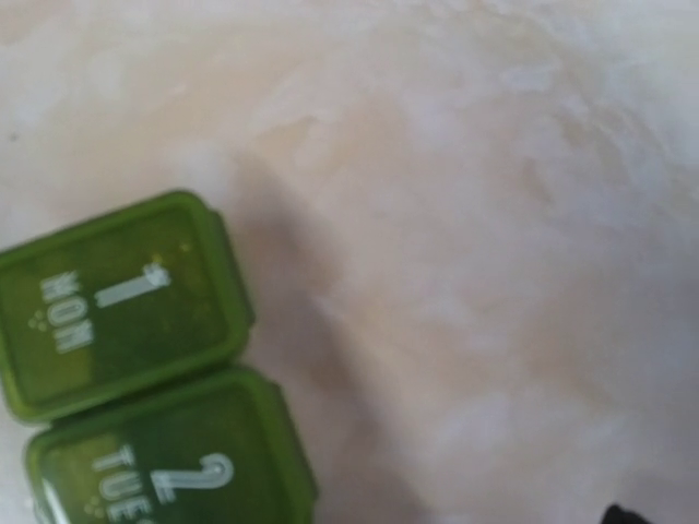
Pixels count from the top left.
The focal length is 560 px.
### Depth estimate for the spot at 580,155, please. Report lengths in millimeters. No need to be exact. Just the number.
125

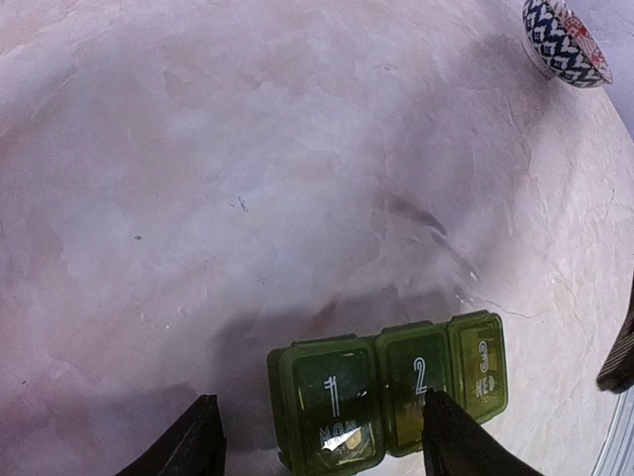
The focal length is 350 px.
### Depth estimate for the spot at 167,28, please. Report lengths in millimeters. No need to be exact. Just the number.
123

